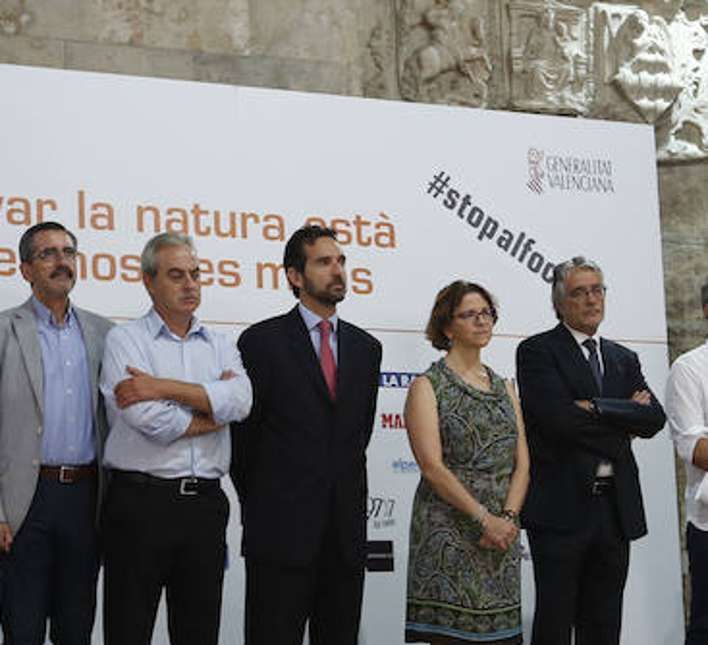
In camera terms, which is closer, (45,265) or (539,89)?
(45,265)

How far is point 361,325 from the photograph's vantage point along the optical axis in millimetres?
7073

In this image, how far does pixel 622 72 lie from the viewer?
339 inches

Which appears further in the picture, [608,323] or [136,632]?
[608,323]

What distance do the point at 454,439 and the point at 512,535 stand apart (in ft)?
1.08

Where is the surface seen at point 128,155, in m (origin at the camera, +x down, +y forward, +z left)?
(-0.54, 6.79, 0.73)

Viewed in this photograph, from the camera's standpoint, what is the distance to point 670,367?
283 inches

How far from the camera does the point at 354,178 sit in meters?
7.15

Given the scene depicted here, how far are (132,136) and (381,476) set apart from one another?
1417mm

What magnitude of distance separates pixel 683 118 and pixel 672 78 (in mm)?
178

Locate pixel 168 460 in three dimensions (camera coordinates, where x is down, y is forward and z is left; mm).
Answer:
(381, 5724, 510)

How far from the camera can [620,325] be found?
24.5 ft

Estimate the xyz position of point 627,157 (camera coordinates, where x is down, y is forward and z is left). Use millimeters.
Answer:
(-611, 7686, -1016)

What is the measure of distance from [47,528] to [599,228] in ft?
8.78

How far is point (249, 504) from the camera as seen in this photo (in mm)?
5974

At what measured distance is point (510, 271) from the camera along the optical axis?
7333 millimetres

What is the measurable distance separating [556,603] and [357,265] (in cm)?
144

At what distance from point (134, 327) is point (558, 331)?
139 centimetres

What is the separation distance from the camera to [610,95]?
28.2 ft

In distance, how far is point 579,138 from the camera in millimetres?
7620
